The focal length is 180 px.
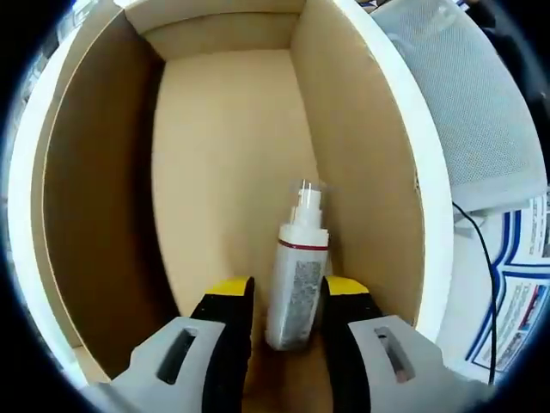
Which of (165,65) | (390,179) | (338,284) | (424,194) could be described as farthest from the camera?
(424,194)

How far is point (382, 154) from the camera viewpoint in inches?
2.65

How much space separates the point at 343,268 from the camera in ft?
0.366

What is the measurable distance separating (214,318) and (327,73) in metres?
0.146

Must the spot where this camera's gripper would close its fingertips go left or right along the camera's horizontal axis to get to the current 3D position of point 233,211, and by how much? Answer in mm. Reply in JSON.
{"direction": "left", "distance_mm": 32}

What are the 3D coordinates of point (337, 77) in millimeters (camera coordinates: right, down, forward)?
(31, -70, 85)

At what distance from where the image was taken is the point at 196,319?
5.9 cm

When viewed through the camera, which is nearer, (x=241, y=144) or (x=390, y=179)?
(x=390, y=179)

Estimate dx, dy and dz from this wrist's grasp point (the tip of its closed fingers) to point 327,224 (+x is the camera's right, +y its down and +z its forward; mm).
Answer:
(35, -32, 4)

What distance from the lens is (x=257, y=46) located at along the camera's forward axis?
0.131m

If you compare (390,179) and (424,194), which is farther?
(424,194)

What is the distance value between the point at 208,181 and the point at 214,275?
6.7 centimetres

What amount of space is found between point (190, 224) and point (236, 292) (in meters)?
0.059

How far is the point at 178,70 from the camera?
11.8 cm

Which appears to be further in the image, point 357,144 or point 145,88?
point 145,88

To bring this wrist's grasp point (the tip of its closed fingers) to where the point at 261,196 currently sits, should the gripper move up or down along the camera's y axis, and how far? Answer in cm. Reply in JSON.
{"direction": "up", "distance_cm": 5.2}

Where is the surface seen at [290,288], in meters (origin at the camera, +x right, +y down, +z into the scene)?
(0.004, 0.048, 0.089)

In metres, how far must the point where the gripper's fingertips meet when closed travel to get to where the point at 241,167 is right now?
0.078

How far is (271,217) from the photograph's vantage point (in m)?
0.127

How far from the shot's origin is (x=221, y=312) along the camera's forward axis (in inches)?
2.66

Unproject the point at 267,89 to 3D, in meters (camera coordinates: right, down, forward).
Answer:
(-0.013, -0.093, 0.135)

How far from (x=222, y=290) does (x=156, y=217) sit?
0.241 ft

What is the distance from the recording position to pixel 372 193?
7.8cm

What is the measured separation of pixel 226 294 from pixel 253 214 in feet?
0.192

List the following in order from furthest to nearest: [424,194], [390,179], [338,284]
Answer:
[424,194] > [338,284] > [390,179]

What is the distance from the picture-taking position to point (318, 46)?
9.2 cm
